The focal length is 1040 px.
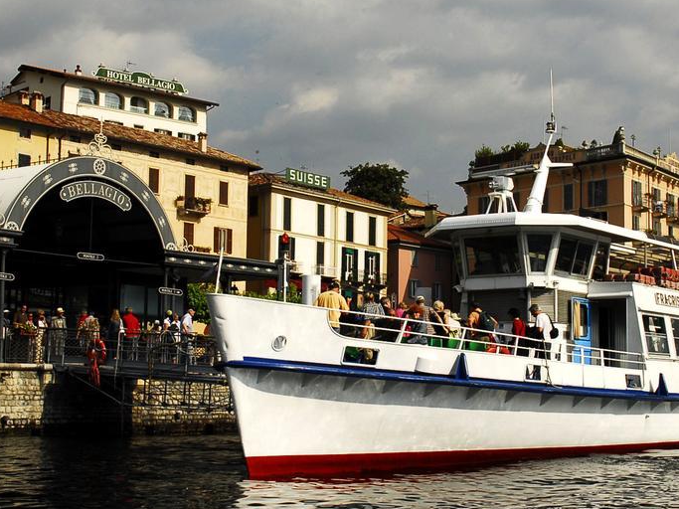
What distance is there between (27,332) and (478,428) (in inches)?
567

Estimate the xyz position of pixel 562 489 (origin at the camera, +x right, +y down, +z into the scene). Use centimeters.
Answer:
(352, 372, 1638)

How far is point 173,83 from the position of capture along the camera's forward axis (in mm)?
77409

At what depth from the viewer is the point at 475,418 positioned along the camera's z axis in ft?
60.1

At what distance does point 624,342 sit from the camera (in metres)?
22.8

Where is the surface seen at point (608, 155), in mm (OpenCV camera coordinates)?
(17022, -6250, 65618)

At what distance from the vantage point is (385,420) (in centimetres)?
1718

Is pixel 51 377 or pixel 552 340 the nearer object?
pixel 552 340

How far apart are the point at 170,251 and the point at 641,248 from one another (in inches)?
594

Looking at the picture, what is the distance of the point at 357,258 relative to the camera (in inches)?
2507

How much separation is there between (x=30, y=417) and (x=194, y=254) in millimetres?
8562

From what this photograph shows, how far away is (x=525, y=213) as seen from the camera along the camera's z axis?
72.3ft

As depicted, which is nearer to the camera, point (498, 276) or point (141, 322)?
point (498, 276)

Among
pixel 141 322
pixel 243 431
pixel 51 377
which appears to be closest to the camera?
pixel 243 431

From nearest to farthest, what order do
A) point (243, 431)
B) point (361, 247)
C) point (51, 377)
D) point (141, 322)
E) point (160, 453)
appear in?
point (243, 431), point (160, 453), point (51, 377), point (141, 322), point (361, 247)

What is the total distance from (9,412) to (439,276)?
141 feet

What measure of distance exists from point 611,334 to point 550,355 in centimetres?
363

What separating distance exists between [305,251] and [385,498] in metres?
46.3

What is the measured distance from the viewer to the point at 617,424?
21.2 metres

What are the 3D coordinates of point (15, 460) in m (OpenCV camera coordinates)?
(-6.31, 4.02, 20.49)

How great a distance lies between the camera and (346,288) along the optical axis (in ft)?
199

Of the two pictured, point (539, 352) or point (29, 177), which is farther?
point (29, 177)

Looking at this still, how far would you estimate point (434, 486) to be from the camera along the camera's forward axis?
1616 cm
